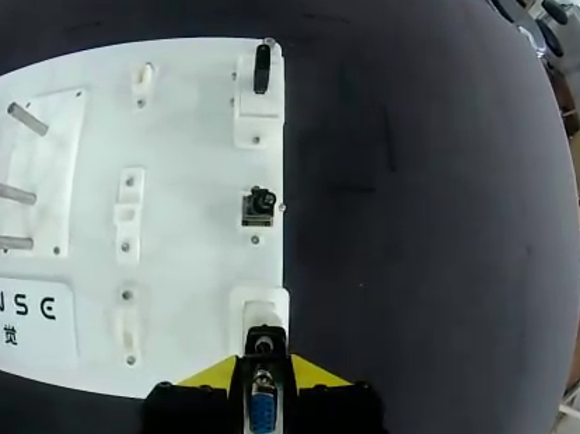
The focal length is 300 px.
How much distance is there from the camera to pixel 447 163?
0.228 meters

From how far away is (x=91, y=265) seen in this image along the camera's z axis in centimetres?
15.4

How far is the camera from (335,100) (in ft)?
0.699

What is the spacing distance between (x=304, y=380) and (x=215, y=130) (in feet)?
0.507

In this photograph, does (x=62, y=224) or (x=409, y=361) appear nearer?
(x=62, y=224)

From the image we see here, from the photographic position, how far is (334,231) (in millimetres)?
198

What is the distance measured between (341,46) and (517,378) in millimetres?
389

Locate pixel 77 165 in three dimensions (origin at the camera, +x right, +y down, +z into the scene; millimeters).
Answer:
(-140, -39, 160)

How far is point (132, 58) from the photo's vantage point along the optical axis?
177 millimetres

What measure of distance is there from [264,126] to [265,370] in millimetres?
136

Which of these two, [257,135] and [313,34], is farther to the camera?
[313,34]

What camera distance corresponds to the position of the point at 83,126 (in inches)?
6.44

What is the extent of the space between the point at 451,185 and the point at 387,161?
66 millimetres

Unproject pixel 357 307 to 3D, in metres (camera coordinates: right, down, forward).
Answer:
(0.048, 0.062, 0.195)

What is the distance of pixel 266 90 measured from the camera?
0.167 meters

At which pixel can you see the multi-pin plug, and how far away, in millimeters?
(262, 409), 85 millimeters

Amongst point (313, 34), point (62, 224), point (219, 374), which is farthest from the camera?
point (313, 34)

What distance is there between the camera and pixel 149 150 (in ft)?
0.563

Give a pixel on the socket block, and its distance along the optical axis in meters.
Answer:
(261, 315), 0.134 meters
